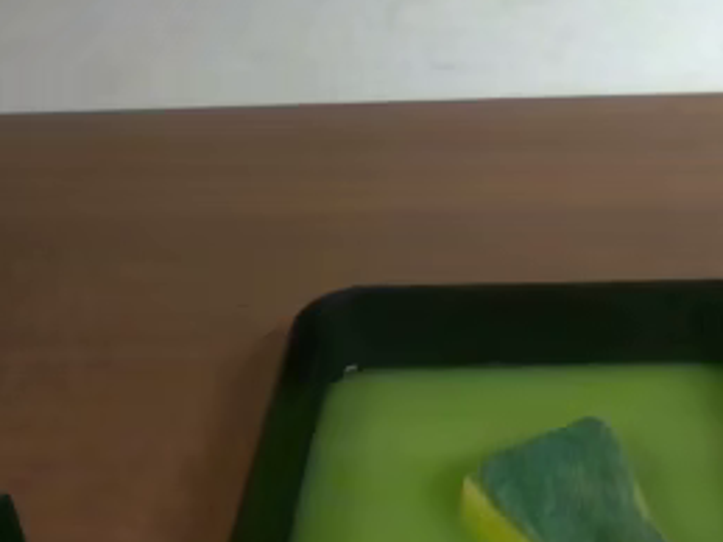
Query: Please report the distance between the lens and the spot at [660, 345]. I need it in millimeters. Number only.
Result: 359
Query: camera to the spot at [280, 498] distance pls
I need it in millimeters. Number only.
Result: 312
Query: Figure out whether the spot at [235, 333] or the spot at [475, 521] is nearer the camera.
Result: spot at [475, 521]
